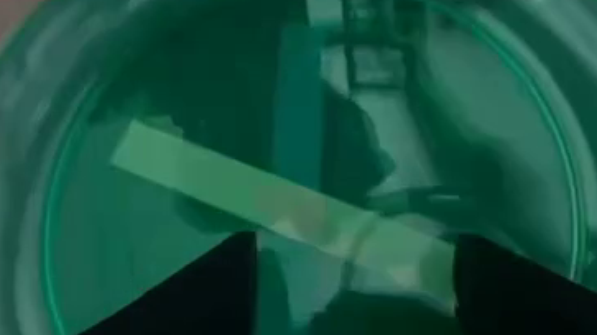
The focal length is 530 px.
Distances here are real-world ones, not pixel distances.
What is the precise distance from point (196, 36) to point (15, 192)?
5.6 centimetres

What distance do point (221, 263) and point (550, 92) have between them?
0.273ft

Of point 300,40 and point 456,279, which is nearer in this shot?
point 456,279

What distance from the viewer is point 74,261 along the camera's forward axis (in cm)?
12.2

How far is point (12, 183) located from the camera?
12.6 cm

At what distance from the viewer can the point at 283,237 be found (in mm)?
117

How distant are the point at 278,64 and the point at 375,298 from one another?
58 millimetres

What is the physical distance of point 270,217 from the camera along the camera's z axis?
11.8 cm

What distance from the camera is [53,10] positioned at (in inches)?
5.26

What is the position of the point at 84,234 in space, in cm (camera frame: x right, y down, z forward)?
(-4.9, 1.5, 12.3)

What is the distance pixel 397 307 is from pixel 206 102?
6.4 cm

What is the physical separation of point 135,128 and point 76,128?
14 millimetres

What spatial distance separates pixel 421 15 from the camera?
0.127 m

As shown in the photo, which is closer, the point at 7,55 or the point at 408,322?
the point at 408,322

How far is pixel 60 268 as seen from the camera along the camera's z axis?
0.122 m

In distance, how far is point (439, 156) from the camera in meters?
0.119

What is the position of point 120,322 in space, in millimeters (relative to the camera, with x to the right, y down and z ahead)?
(-22, 20, 68)

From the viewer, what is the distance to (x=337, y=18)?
0.422ft

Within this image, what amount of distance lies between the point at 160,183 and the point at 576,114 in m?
0.096

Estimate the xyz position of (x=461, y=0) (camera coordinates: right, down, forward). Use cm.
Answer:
(3.9, -4.0, 12.5)

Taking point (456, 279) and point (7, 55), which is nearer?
point (456, 279)
